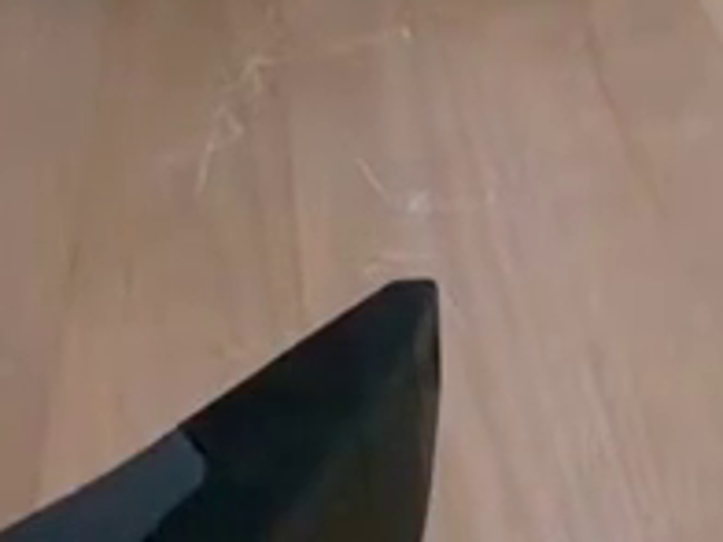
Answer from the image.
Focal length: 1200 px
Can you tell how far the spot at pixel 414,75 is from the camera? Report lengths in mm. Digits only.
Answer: 261
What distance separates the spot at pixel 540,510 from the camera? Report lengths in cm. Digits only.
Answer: 17.6
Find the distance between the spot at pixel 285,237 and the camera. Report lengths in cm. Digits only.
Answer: 23.7
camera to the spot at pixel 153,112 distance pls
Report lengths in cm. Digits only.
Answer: 28.3
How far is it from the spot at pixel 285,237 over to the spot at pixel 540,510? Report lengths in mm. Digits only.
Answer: 84
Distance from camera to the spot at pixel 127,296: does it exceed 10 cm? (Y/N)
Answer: Y
